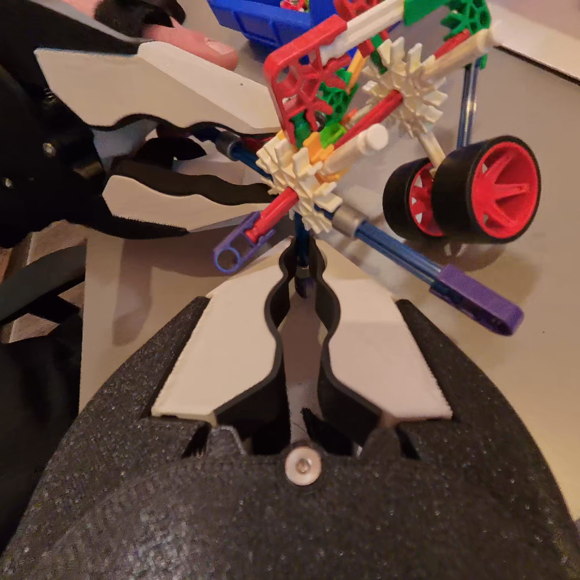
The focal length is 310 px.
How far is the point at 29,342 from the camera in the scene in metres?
0.342

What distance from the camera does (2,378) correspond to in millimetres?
280

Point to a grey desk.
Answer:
[533, 359]

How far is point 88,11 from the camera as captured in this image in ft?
0.377

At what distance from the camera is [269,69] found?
0.078 metres

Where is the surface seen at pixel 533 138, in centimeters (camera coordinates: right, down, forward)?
(14.4, -9.0, 16.7)

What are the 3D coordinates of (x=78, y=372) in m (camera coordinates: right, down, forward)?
(-0.209, 0.081, 0.326)

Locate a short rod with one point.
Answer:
(301, 236)

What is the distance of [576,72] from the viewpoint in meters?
0.166

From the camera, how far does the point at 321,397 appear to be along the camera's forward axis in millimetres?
80

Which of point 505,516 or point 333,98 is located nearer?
point 505,516

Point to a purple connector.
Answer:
(478, 299)

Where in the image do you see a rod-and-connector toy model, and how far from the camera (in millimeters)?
[387,90], 100 millimeters

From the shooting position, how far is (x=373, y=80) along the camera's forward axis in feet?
0.369

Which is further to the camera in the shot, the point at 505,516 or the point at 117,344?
the point at 117,344

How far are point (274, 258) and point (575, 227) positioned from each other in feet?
0.492

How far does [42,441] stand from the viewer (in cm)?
25.8

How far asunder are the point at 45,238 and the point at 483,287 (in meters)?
2.527

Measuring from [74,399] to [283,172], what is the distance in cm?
30.1

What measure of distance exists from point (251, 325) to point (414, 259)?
0.055m
